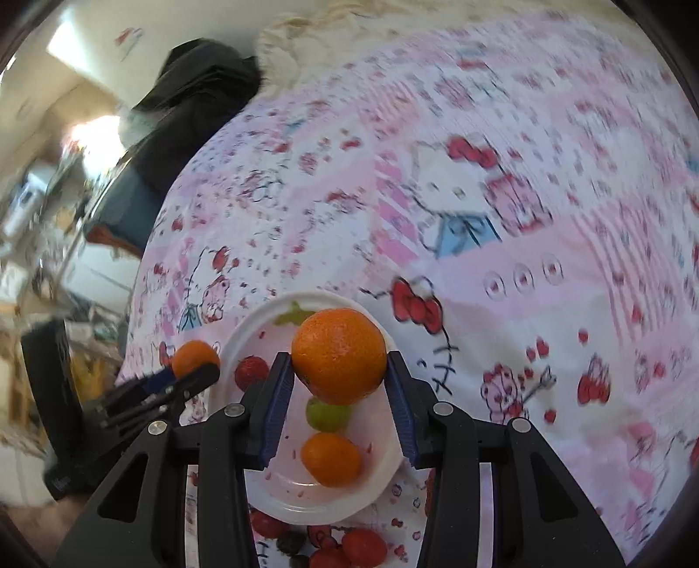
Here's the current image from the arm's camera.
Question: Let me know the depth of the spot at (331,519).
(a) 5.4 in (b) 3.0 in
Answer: (a) 5.4 in

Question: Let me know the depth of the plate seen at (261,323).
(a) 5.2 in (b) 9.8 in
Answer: (b) 9.8 in

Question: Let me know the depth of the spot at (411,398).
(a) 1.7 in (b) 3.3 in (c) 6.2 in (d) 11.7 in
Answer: (b) 3.3 in

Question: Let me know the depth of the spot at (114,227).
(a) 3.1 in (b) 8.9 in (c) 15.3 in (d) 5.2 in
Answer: (c) 15.3 in

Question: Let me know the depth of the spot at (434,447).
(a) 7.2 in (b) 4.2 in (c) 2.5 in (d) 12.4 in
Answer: (c) 2.5 in

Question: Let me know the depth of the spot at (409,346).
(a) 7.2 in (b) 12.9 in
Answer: (a) 7.2 in

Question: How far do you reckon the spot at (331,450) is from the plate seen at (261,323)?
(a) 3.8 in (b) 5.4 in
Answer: (b) 5.4 in

